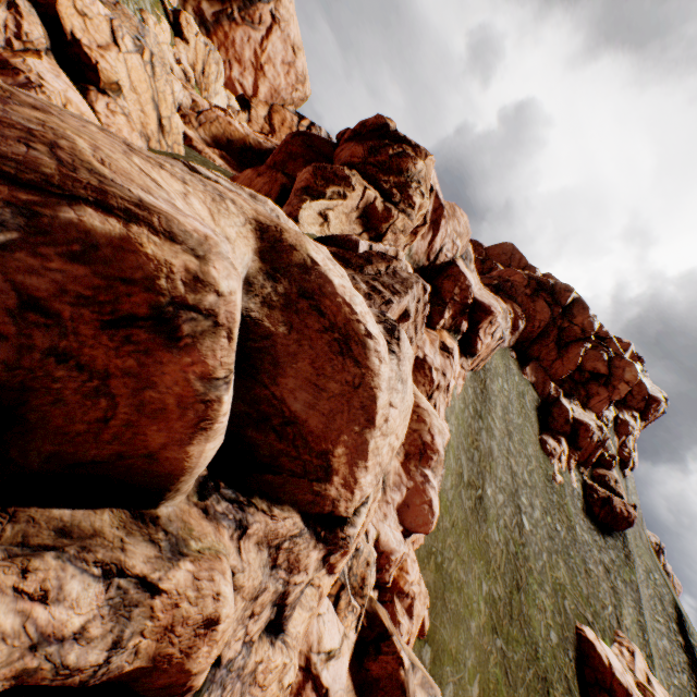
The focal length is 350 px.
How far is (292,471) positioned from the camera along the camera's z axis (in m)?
4.95

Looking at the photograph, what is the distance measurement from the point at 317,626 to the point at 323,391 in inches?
355

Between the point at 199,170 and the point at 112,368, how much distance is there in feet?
17.2

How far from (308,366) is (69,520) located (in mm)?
3036

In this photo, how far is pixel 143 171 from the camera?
3.77 metres

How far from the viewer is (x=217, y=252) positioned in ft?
9.98

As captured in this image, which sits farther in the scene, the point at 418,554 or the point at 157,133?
the point at 157,133

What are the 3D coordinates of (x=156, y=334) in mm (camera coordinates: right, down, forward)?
(-1595, -113, 2893)

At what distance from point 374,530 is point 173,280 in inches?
553

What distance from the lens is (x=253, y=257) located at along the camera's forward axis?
4855mm

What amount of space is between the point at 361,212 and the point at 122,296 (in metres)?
14.4

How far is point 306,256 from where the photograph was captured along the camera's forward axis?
5.14m

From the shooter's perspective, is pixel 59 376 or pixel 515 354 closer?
pixel 59 376

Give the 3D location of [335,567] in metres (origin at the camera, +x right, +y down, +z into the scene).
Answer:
(-0.30, 5.20, 8.26)

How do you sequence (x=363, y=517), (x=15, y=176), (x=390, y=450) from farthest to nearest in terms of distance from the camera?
(x=390, y=450) > (x=363, y=517) > (x=15, y=176)

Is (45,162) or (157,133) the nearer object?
(45,162)

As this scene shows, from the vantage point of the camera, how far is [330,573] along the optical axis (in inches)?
324

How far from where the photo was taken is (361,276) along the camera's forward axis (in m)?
11.1

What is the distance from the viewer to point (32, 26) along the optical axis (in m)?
18.1

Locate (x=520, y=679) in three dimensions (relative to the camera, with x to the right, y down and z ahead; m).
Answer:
(12.03, 23.18, 24.44)

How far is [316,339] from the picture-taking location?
512 centimetres

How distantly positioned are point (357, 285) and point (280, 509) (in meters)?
6.71

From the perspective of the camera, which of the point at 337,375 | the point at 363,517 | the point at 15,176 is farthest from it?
the point at 363,517
